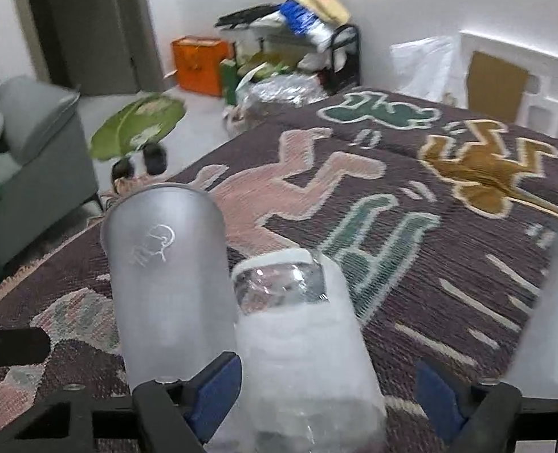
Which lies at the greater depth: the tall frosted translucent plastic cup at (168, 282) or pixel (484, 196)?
Farther: pixel (484, 196)
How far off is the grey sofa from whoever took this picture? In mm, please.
About 1316mm.
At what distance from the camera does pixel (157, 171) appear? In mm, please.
Depth: 1909mm.
